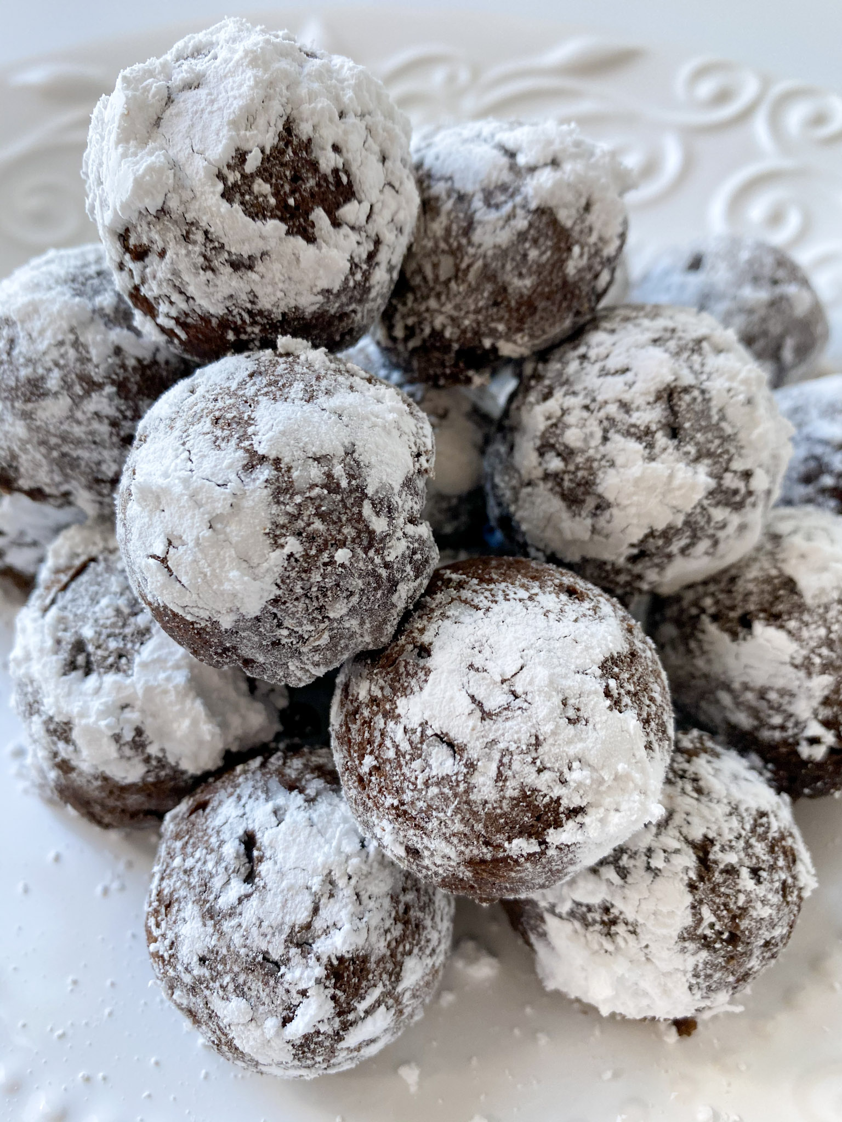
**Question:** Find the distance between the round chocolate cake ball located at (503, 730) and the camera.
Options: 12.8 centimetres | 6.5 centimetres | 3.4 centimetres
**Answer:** 12.8 centimetres

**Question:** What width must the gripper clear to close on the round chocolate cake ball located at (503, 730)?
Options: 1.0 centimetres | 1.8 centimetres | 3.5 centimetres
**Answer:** 3.5 centimetres

